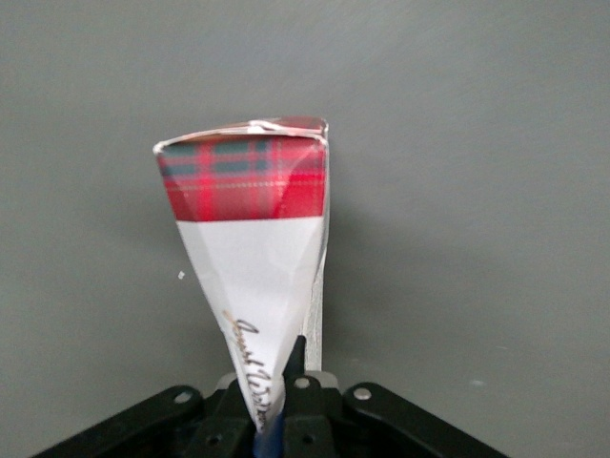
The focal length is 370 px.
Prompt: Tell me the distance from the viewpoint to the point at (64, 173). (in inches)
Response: 8.6 in or so.

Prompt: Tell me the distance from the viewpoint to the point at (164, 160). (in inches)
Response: 3.7 in or so.

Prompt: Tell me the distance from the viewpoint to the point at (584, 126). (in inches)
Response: 7.7 in or so.

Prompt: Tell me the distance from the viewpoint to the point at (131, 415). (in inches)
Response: 4.0 in or so.

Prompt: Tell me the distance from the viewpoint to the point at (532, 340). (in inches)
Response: 9.2 in or so.

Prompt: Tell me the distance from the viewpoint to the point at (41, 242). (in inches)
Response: 9.1 in or so.

